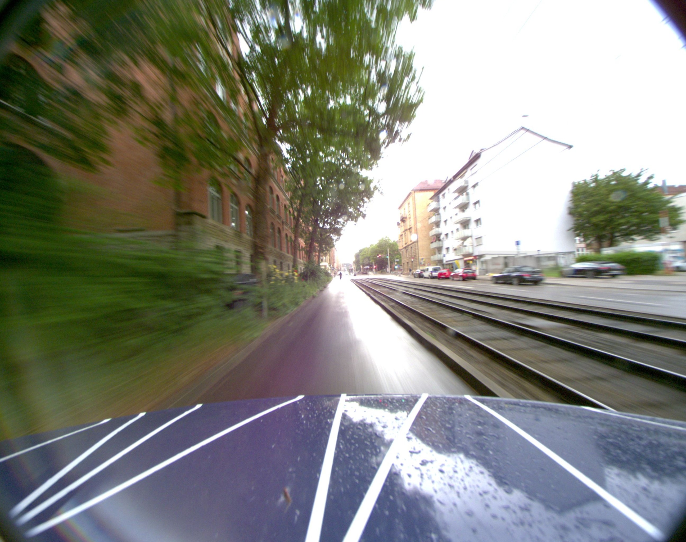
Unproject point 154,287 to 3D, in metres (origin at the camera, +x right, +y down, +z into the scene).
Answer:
(-3.06, 0.22, 3.89)

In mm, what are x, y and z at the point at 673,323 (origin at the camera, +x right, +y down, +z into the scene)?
(7154, 1069, 5243)

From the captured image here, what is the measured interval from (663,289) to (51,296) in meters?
21.1

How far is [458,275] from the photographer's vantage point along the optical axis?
97.1ft

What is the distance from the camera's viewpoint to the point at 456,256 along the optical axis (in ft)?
143

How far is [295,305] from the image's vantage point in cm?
1019

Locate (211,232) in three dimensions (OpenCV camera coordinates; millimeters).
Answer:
(-7902, -2439, 14294)

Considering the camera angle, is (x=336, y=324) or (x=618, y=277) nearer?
(x=336, y=324)

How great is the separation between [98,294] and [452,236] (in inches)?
1896

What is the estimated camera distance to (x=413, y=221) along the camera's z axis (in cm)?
5650

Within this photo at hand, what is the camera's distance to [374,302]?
1075cm

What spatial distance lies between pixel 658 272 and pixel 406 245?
46232 millimetres

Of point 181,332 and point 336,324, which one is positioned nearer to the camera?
point 181,332

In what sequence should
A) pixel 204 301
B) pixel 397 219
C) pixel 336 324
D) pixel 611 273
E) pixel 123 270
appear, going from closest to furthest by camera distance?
1. pixel 123 270
2. pixel 204 301
3. pixel 336 324
4. pixel 611 273
5. pixel 397 219

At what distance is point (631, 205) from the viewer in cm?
2828

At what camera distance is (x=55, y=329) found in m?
2.21

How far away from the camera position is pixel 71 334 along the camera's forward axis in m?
2.23

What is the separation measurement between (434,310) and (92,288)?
28.6 feet

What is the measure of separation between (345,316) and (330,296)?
24.3 ft

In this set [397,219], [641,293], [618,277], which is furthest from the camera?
[397,219]

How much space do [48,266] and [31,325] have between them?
0.72m

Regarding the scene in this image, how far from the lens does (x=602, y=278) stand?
57.8 feet

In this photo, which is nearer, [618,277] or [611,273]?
[618,277]
